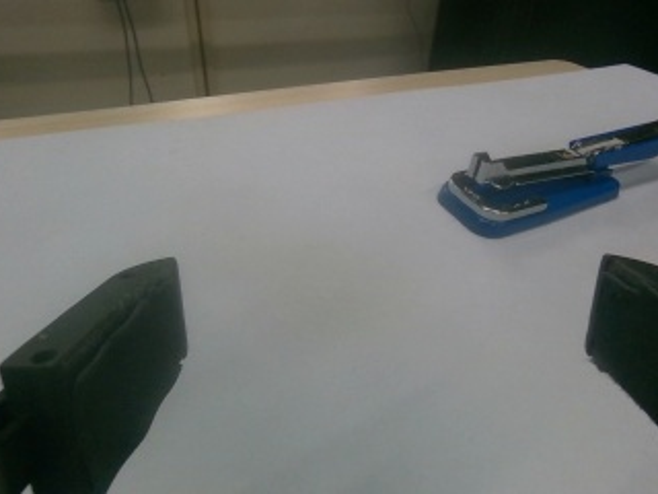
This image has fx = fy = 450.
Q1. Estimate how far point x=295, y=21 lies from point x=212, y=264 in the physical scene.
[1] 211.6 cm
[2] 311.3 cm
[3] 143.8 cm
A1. 3

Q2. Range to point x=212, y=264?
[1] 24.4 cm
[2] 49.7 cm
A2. 1

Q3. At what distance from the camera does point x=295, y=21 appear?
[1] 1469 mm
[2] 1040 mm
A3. 1

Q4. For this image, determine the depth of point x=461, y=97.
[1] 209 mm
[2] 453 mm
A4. 2

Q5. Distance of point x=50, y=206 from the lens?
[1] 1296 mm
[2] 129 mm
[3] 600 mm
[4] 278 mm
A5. 4

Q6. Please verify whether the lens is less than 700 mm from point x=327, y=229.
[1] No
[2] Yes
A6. 2

